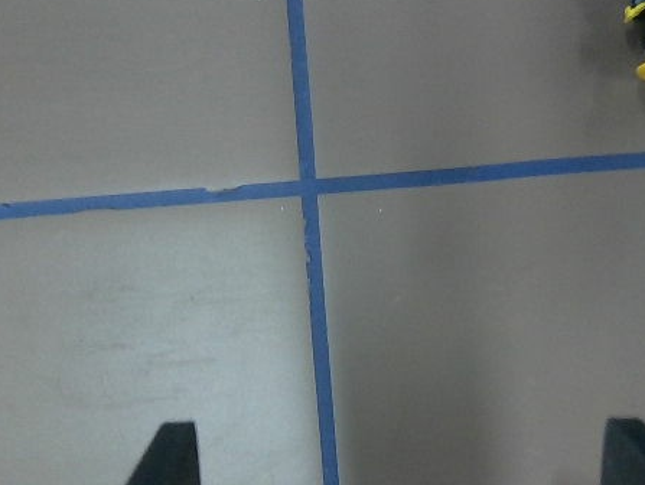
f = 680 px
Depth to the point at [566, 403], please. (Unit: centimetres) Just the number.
41.7

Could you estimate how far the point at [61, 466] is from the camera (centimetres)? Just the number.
43.3

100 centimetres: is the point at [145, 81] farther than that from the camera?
no

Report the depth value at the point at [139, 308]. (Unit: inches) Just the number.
16.8

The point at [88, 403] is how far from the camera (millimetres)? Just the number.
431

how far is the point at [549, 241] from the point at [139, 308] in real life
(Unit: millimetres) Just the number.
259

